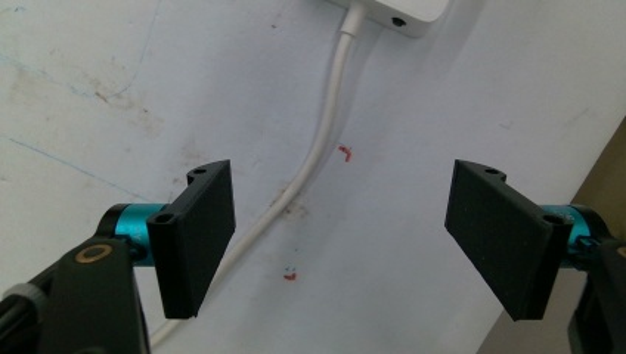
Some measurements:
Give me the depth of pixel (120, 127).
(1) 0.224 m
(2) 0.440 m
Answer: 1
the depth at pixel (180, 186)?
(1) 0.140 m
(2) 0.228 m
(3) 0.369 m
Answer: 2
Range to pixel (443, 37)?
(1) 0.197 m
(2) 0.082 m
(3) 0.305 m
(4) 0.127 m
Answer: 1
